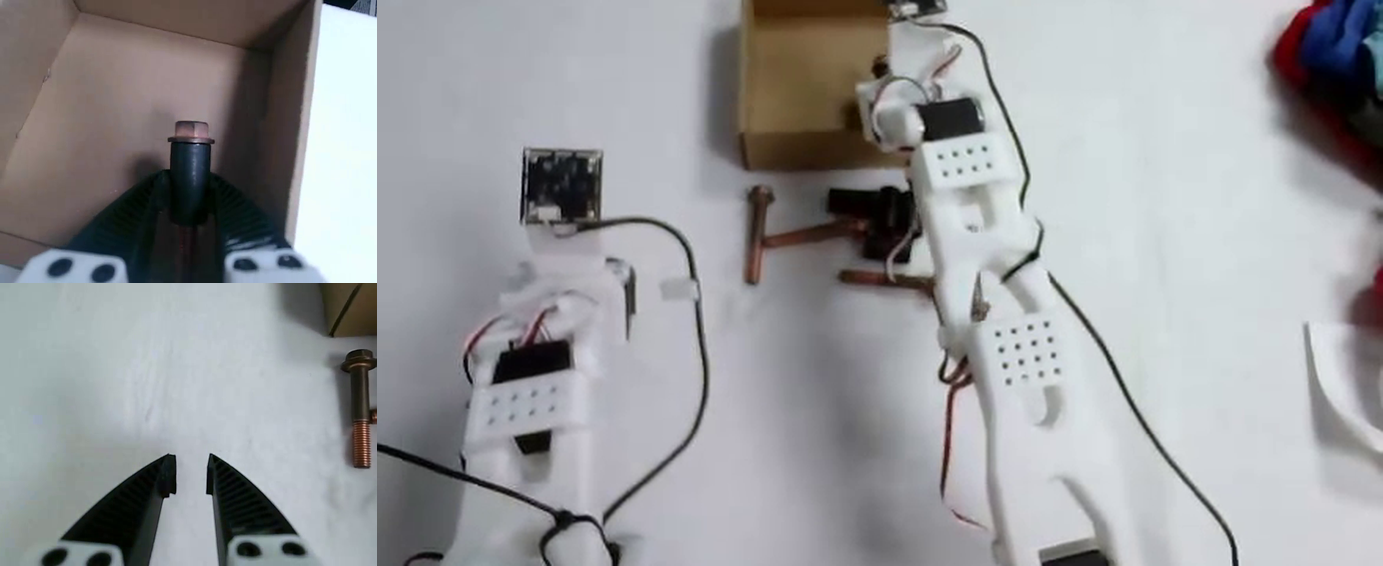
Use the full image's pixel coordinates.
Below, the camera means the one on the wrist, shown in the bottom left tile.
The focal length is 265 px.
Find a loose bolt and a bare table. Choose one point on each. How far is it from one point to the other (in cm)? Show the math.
Loose bolt: pixel (360, 413), depth ≈ 17.1 cm
Bare table: pixel (118, 371), depth ≈ 22.0 cm
Offset across the image ≈ 17.2 cm
Depth offset = 22.0 - 17.1 = 4.9 cm
Straight-line distance = √(offset across the image² + depth offset²) = √(17.2² + 4.9²) = 17.9 cm
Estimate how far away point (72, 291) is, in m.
0.259
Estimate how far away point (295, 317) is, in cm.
21.2
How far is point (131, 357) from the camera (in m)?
0.223
